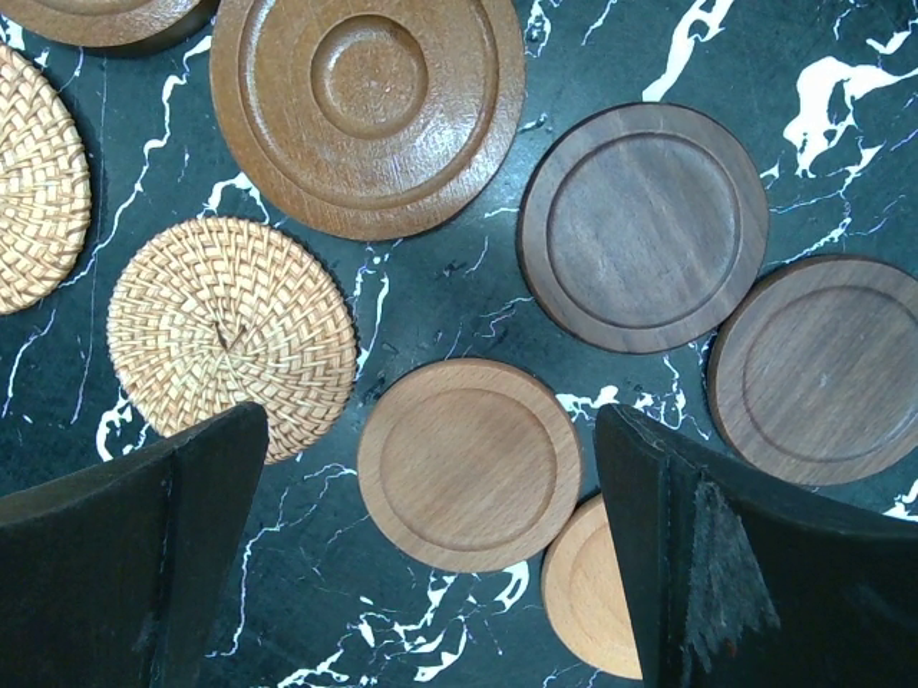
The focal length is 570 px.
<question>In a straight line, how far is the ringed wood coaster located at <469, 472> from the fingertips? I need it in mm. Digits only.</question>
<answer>82</answer>
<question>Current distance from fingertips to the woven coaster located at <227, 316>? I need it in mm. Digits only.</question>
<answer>109</answer>
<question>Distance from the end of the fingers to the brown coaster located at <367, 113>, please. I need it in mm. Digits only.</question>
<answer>115</answer>
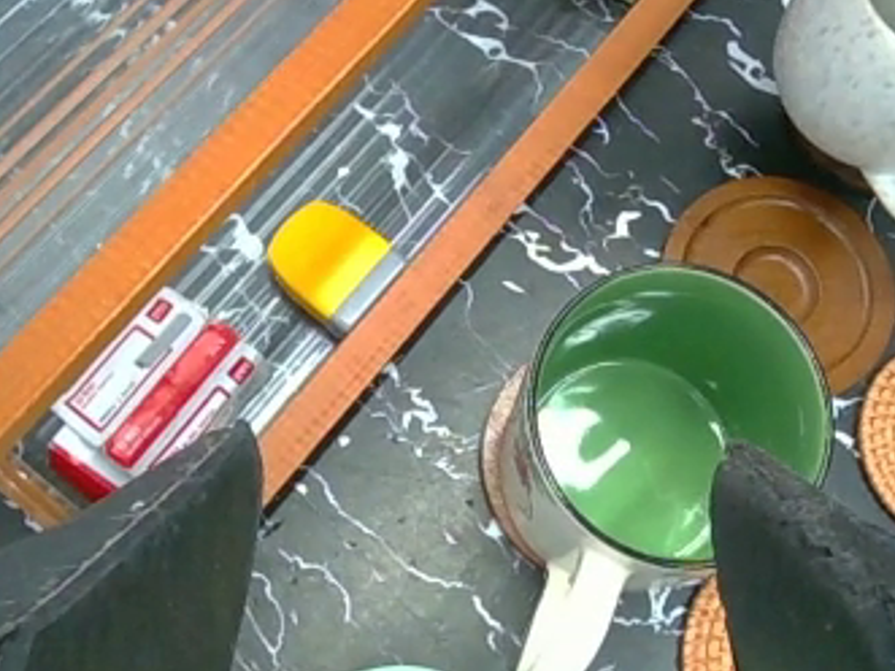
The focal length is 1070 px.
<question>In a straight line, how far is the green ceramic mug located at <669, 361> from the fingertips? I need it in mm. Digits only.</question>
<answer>291</answer>
